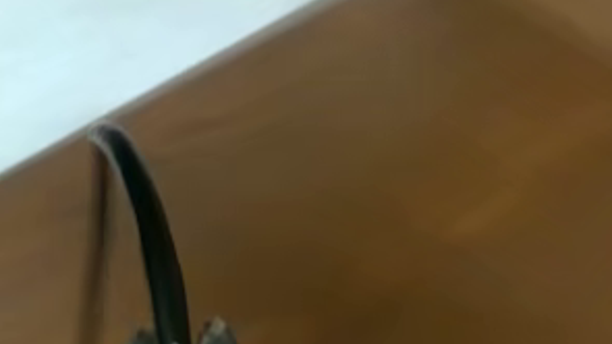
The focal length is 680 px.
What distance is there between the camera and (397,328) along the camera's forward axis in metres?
0.575

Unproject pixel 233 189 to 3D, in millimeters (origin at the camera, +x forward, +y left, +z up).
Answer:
(674, 74, -18)

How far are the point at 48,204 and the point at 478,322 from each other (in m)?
0.425

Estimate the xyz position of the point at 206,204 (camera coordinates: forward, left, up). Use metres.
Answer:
(0.665, 0.100, -0.032)

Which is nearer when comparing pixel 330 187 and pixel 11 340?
pixel 11 340

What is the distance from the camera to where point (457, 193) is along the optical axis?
0.653 meters

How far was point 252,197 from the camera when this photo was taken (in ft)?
2.188

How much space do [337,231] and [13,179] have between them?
1.173ft

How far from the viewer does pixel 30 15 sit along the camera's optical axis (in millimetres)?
594

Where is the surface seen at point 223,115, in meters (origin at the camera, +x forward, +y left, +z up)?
(0.739, 0.093, 0.063)

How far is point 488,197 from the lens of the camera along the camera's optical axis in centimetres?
64.9

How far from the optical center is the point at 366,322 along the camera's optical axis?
580 mm

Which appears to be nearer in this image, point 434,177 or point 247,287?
point 247,287

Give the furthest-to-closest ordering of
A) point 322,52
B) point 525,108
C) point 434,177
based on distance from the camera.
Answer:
1. point 322,52
2. point 525,108
3. point 434,177

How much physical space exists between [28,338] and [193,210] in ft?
0.653

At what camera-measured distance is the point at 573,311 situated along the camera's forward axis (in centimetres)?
57.7

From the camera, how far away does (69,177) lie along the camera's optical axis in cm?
70.1

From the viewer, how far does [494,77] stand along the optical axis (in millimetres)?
741

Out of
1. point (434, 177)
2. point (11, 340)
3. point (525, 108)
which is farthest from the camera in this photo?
point (525, 108)

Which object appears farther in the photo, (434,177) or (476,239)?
(434,177)

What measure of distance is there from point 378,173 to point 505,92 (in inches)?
6.31

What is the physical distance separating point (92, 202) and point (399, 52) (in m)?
0.373

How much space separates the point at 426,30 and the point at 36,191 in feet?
1.543
